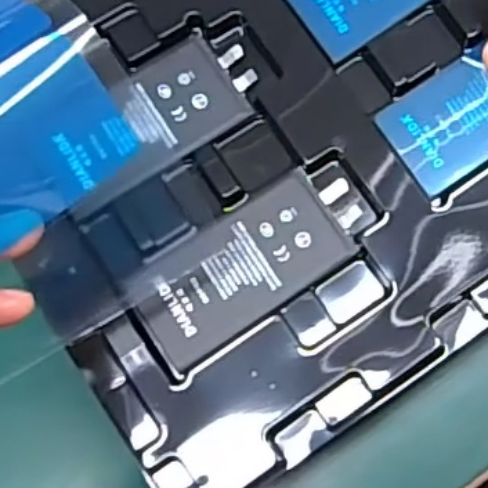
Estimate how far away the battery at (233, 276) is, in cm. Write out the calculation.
Opposite edges: (149, 338), (330, 213)
Actual size ≈ 8.7 cm
Apparent size = sqrt((330 - 149)^2 + (338 - 213)^2) = 220 px
Focal length ≈ 790 px
Depth = focal length * actual size / apparent size = 790 * 8.7 / 220 = 31.2 cm
